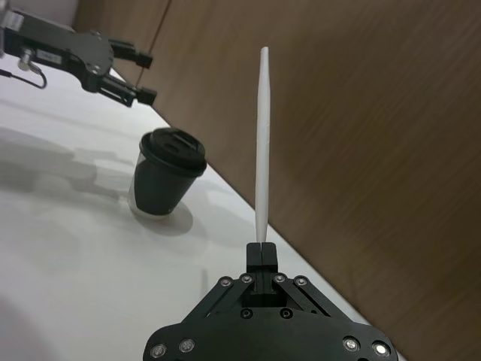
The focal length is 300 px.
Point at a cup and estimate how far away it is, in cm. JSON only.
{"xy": [170, 162], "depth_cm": 34.4}
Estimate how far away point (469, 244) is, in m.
0.381
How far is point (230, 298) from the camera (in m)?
0.137
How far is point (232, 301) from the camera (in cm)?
13.5
